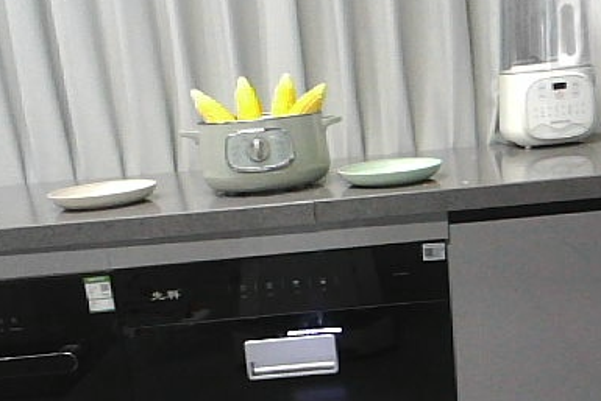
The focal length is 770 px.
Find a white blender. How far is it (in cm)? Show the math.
Position in the image: (548, 75)
Edge pixels: (501, 59), (589, 59)
Span in pixels = 589 − 501 = 88 px
Real span ≈ 19.5 cm
Distance = focal length × real span ÷ span in pixels = 770 × 19.5 ÷ 88 = 170.6 cm
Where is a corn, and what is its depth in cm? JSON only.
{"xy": [214, 114], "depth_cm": 153.1}
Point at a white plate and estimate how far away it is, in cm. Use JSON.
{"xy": [97, 195], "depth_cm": 143.9}
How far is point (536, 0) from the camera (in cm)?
171.0
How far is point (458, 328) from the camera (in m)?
1.387
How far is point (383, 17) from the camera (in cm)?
180.6
